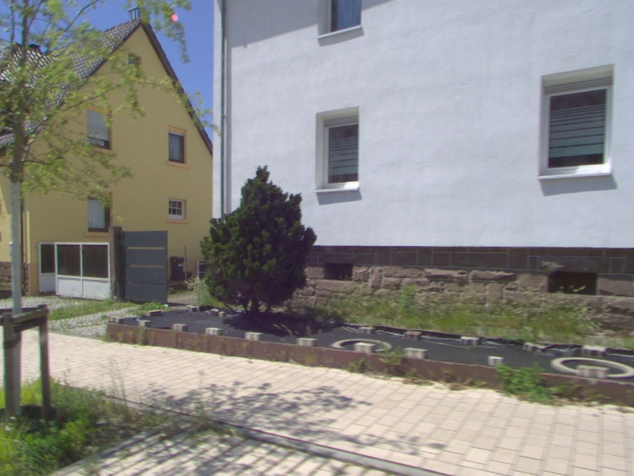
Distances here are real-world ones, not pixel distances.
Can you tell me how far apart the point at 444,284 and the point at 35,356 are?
636cm

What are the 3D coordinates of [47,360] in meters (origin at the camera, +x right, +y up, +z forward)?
(-3.75, -1.62, 6.50)

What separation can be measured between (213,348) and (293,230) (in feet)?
7.49

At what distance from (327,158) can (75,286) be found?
28.5 feet

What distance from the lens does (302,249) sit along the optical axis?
828 cm

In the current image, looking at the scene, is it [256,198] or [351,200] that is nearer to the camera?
[256,198]

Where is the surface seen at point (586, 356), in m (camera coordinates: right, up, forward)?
(3.25, -1.39, 6.09)

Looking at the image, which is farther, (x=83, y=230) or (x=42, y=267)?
(x=83, y=230)

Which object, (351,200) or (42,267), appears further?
(42,267)

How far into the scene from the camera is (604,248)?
22.9ft

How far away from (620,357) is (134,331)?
21.9 feet

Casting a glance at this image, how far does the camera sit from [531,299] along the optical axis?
745 centimetres

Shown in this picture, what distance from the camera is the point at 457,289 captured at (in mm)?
8065

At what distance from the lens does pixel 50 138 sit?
444 centimetres

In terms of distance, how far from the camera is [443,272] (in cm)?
819

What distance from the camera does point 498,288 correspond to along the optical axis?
25.2ft

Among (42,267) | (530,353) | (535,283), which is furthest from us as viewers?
(42,267)

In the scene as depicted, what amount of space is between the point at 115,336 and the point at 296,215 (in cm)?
356

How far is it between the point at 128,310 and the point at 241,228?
5.23 m

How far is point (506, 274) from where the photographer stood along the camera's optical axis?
25.4 ft

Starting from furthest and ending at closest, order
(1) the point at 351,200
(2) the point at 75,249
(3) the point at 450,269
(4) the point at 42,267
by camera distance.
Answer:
(4) the point at 42,267 → (2) the point at 75,249 → (1) the point at 351,200 → (3) the point at 450,269

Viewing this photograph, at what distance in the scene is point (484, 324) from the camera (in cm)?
708

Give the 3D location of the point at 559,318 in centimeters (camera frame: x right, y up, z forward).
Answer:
(344, -111, 716)
